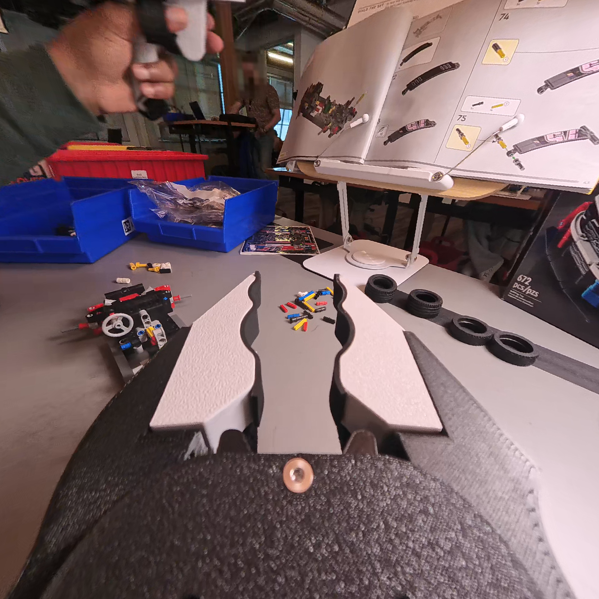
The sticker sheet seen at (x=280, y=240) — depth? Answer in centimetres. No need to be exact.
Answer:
58
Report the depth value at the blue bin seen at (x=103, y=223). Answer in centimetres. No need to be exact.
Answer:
45
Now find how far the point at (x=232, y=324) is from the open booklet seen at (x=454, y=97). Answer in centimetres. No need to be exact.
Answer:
39
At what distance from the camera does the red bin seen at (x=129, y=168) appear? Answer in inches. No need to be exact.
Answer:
28
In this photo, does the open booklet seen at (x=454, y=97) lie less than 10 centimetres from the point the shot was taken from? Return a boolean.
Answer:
False
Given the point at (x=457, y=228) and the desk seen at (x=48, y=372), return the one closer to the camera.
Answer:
desk seen at (x=48, y=372)
